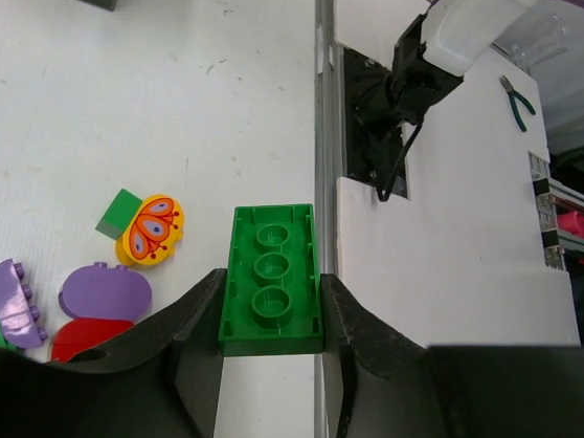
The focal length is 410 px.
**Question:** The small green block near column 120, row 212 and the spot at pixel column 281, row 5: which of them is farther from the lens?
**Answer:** spot at pixel column 281, row 5

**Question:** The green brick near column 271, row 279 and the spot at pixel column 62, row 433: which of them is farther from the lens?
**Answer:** green brick near column 271, row 279

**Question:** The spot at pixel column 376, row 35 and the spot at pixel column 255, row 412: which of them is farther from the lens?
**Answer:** spot at pixel column 376, row 35

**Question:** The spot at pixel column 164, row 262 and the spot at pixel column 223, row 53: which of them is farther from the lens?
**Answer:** spot at pixel column 223, row 53

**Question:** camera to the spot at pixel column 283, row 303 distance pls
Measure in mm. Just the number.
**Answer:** 138

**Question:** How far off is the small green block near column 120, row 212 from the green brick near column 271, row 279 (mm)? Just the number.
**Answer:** 229

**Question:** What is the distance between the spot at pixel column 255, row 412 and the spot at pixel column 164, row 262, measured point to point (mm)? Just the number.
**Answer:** 163

